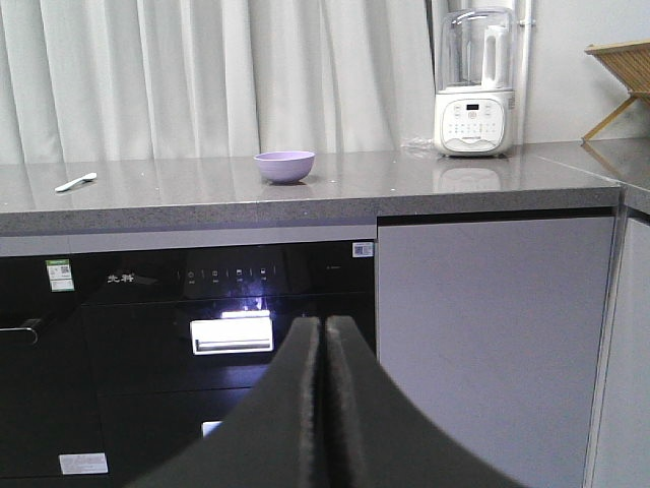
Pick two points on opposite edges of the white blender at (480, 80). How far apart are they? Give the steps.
True size ≈ 19.0 cm
Edge pixels: (436, 79), (512, 82)
Size in the image = √((512 − 436)² + (82 − 79)²) = 76 px
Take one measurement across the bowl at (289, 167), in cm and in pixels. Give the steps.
True size ≈ 11.2 cm
Edge pixels: (258, 167), (311, 167)
Size in the image = 311 − 258 = 53 px
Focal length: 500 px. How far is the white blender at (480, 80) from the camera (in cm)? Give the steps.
Distance from the camera = focal length × true size ÷ size in the image = 500 × 19.0 ÷ 76 = 125.0 cm
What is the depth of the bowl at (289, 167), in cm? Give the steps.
Distance from the camera = focal length × true size ÷ size in the image = 500 × 11.2 ÷ 53 = 105.7 cm
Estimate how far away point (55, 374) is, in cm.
103.3
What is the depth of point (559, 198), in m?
0.898
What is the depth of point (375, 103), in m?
1.434
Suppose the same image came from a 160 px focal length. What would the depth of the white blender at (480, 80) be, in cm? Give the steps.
Distance from the camera = focal length × true size ÷ size in the image = 160 × 19.0 ÷ 76 = 40.0 cm
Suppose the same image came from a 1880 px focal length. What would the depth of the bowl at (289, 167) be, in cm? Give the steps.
Distance from the camera = focal length × true size ÷ size in the image = 1880 × 11.2 ÷ 53 = 397.3 cm
